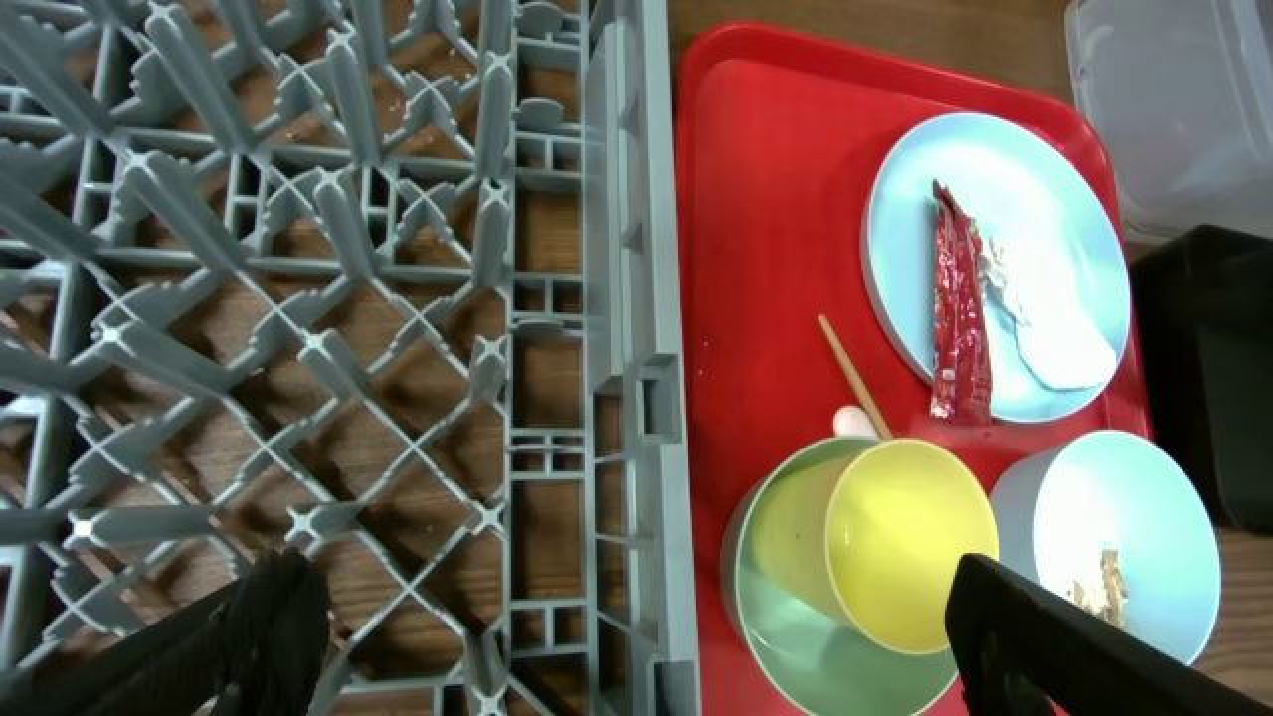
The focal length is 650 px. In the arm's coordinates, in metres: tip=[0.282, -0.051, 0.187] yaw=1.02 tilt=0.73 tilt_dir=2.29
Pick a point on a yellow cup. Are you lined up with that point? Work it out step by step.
Yellow cup: pixel (906, 557)
Spot straight below the gripper: (518, 539)
Offset right in the image ≈ 0.144 m
Offset up in the image ≈ -0.004 m
Image right, in the arm's axes = (cos(yaw), sin(yaw)) = (cos(1.02), sin(1.02)) = (0.523, 0.852)
Image up, in the arm's axes = (-sin(yaw), cos(yaw)) = (-0.852, 0.523)
Move = offset right * image right + offset up * image up = 0.144 * (0.523, 0.852) + (-0.004) * (-0.852, 0.523) = (0.079, 0.121) m
Target = tip + move = (0.282, -0.051) + (0.079, 0.121) = (0.361, 0.070) m
Distance to move = sqrt(0.079^2 + 0.121^2) = 0.145 m
Lined up (within 0.02 m)? 0.145 >= 0.02, so no
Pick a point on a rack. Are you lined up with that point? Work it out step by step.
Rack: pixel (299, 299)
Spot straight below the gripper: (518, 539)
Offset right in the image ≈ -0.092 m
Offset up in the image ≈ 0.090 m
Image right, in the arm's axes = (cos(yaw), sin(yaw)) = (cos(1.02), sin(1.02)) = (0.523, 0.852)
Image up, in the arm's axes = (-sin(yaw), cos(yaw)) = (-0.852, 0.523)
Move = offset right * image right + offset up * image up = -0.092 * (0.523, 0.852) + 0.090 * (-0.852, 0.523) = (-0.125, -0.031) m
Target = tip + move = (0.282, -0.051) + (-0.125, -0.031) = (0.157, -0.082) m
Distance to move = sqrt((-0.125)^2 + (-0.031)^2) = 0.129 m
Lined up (within 0.02 m)? 0.129 >= 0.02, so no
